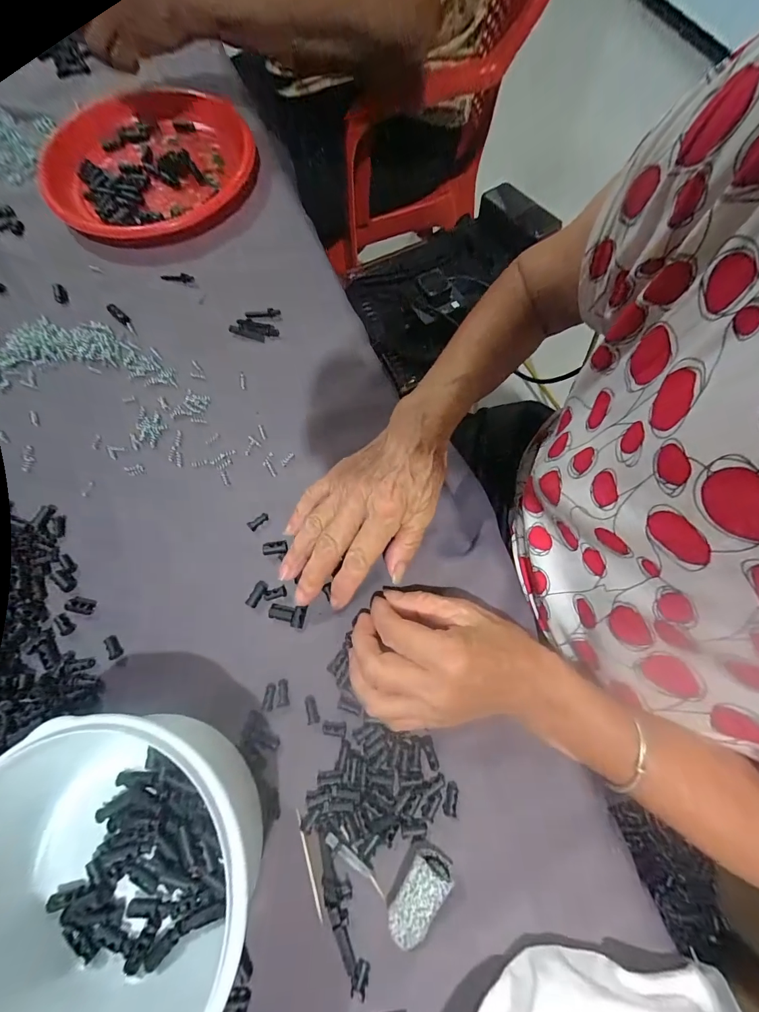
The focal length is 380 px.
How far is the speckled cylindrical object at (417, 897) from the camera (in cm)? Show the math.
Edges: (441, 858), (396, 944)
True span ≈ 5.9 cm
Apparent span = √((441 − 396)² + (944 − 858)²) = 97 px
Distance = focal length × true span ÷ apparent span = 380 × 5.9 ÷ 97 = 23.1 cm
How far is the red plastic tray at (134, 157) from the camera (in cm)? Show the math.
Edges: (37, 167), (258, 167)
True span ≈ 24.1 cm
Apparent span = 258 − 37 = 221 px
Distance = focal length × true span ÷ apparent span = 380 × 24.1 ÷ 221 = 41.4 cm
